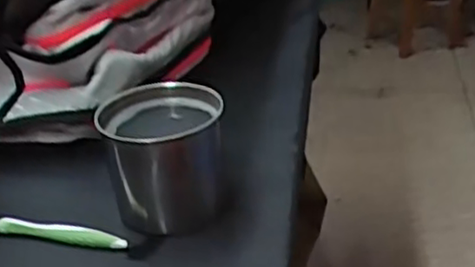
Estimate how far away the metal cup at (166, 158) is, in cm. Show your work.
Edges: (162, 82), (162, 235)
True span ≈ 13.3 cm
Span in pixels = 235 - 82 = 153 px
Focal length ≈ 670 px
Depth = focal length × true span / span in pixels = 670 × 13.3 / 153 = 58.2 cm
